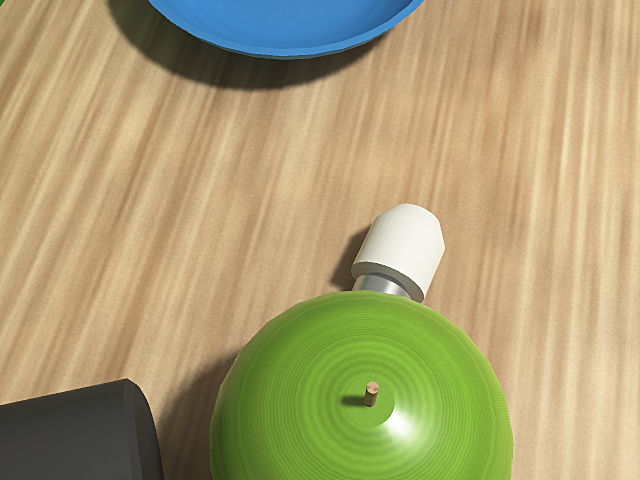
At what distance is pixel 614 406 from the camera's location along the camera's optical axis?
245mm

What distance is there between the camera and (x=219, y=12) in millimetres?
307

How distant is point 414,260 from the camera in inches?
9.48

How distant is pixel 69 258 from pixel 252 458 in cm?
11.7

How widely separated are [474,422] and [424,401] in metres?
0.013

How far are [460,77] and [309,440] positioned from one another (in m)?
0.172

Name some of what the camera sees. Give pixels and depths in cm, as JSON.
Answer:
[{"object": "plug", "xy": [400, 253], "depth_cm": 24.0}]

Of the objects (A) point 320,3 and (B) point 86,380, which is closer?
(B) point 86,380

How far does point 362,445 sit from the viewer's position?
17.1 centimetres

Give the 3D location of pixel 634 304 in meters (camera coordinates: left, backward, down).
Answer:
(-0.100, -0.260, 0.021)

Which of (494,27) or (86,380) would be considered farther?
(494,27)

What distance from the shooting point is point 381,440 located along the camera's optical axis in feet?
0.561

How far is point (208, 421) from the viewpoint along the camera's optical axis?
9.49 inches

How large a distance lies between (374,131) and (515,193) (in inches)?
2.10

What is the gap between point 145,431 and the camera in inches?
8.39

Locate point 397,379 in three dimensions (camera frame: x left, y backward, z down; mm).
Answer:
(-17, -177, 30)

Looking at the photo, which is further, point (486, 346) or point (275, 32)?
point (275, 32)

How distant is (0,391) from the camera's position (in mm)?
244
